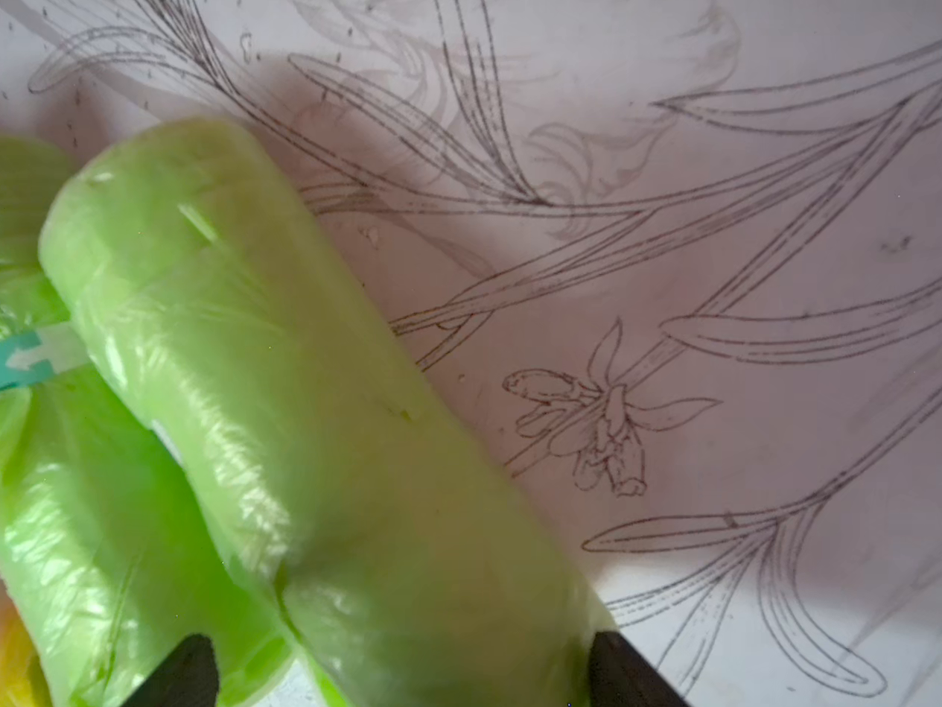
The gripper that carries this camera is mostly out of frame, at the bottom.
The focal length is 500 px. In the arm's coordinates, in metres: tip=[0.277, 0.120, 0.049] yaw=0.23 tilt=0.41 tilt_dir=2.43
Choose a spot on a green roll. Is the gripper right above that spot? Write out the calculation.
Green roll: pixel (404, 559)
Where the gripper would land: (401, 665)
Error right in the picture ≈ 0.001 m
Error up in the picture ≈ 0.021 m
Picture right, in the arm's axes = (cos(yaw), sin(yaw)) = (cos(0.23), sin(0.23)) = (0.974, 0.228)
Picture up, in the arm's axes = (-sin(yaw), cos(yaw)) = (-0.228, 0.974)
Move = error right × picture right + error up × picture up = 0.001 × (0.974, 0.228) + 0.021 × (-0.228, 0.974) = (-0.004, 0.021) m
Target = tip + move = (0.277, 0.120) + (-0.004, 0.021) = (0.273, 0.141) m
Distance to move = √((-0.004)² + 0.021²) = 0.021 m
Lined up (within 0.02 m)? 0.021 ≥ 0.02, so no
